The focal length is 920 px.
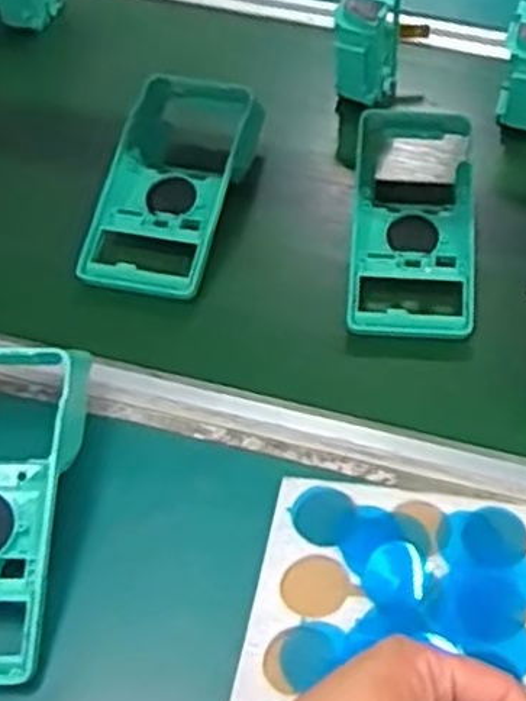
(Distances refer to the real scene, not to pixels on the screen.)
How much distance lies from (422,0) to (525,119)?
235mm

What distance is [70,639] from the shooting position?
0.469 meters

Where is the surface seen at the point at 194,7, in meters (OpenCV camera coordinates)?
(-0.059, -0.318, 0.891)

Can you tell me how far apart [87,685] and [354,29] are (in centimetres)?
51.2

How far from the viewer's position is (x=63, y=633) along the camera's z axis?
0.471 metres

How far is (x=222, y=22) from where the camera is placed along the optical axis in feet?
2.920

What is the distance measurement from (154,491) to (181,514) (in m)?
0.023

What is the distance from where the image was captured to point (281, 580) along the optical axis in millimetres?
468

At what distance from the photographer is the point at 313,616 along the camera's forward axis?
0.451 m

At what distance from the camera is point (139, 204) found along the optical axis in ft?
2.214

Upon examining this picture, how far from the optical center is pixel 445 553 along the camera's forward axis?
0.464 m

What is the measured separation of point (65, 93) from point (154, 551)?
536 mm

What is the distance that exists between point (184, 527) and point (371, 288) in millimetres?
213

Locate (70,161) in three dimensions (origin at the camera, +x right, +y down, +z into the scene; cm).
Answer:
(-17.5, -17.5, 90.1)

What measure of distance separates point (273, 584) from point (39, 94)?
578mm

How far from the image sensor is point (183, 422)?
558 millimetres

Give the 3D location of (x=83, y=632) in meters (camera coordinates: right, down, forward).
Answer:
(-0.088, 0.141, 0.470)

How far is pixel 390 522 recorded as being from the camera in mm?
480
